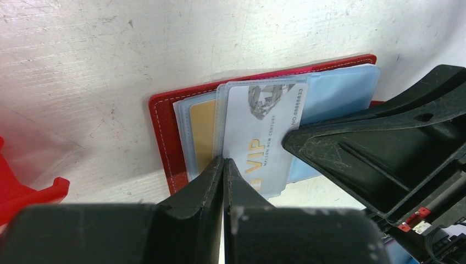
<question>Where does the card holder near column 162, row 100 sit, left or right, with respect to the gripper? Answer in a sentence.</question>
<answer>For alignment with the card holder near column 162, row 100, the direction of travel is left.</answer>
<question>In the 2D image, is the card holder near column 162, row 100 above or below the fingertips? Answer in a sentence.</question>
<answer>In the 2D image, the card holder near column 162, row 100 is above the fingertips.</answer>
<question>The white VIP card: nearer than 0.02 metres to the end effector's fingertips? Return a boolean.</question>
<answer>False</answer>
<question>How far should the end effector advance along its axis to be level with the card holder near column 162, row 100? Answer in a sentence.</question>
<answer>Only counting the approach direction, the card holder near column 162, row 100 is forward of the fingertip plane by 0.011 metres.</answer>
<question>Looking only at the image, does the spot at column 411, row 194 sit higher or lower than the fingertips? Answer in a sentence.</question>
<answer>The spot at column 411, row 194 is lower in the image.</answer>
